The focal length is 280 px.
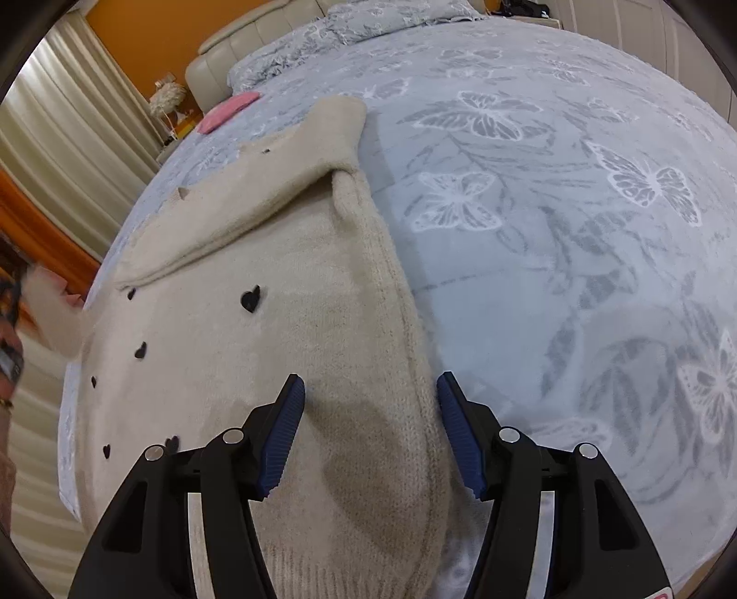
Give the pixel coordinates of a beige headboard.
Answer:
(240,41)

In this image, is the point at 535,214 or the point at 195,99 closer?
the point at 535,214

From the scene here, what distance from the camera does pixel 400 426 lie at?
0.355 ft

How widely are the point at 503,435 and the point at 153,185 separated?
3.521 feet

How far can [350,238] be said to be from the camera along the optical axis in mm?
170

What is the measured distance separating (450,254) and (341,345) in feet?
0.261

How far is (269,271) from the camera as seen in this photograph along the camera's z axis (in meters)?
0.190

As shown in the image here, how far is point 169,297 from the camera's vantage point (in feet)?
0.775

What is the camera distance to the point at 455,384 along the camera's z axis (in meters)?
0.105

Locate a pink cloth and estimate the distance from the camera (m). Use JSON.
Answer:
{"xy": [228, 110], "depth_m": 0.693}

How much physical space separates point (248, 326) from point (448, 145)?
0.213 metres

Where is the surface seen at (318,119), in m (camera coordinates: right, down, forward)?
(-0.054, -0.196, 0.244)

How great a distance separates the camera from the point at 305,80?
0.605 metres

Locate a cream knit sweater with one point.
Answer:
[286, 368]

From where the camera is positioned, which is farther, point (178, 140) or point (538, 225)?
point (178, 140)

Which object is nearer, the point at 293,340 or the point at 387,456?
the point at 387,456

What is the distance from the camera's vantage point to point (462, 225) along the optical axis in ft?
0.539

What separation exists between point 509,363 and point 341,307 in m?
0.088

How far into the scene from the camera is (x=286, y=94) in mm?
566

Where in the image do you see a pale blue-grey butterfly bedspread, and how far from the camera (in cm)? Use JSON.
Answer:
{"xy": [552, 230], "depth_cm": 14.0}

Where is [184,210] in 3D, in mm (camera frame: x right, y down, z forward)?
(-274, -147, 339)
